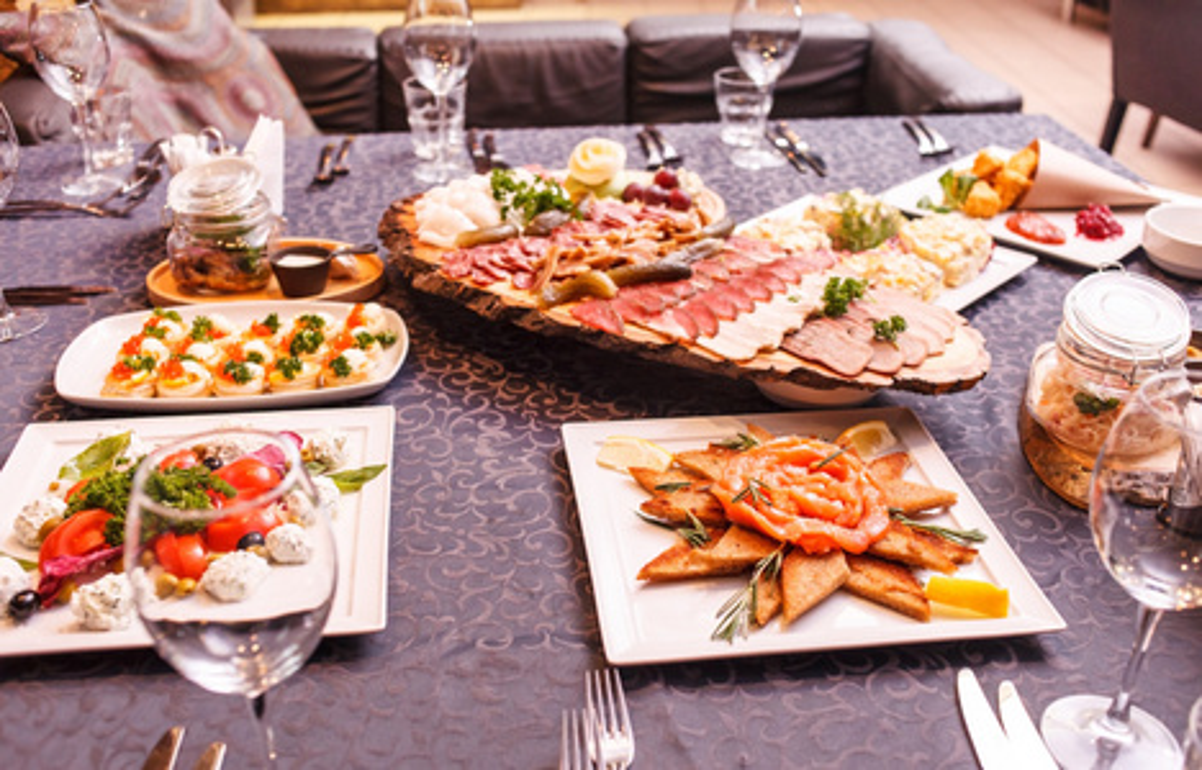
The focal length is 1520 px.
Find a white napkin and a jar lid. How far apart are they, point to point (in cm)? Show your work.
White napkin: pixel (268, 157), depth ~ 128.7 cm
Jar lid: pixel (1128, 316), depth ~ 96.1 cm
Gap across the image ~ 63.3 cm
Depth gap = 128.7 - 96.1 = 32.6 cm
Total distance = sqrt(gap across the image**2 + depth gap**2) = sqrt(63.3**2 + 32.6**2) = 71.2 cm
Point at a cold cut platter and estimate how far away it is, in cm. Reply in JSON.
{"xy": [674, 278], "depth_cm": 115.0}
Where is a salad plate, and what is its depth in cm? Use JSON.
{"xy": [702, 599], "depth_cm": 87.5}
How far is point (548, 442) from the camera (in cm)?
103.8
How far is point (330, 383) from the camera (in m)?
1.07
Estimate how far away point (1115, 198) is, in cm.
137.2
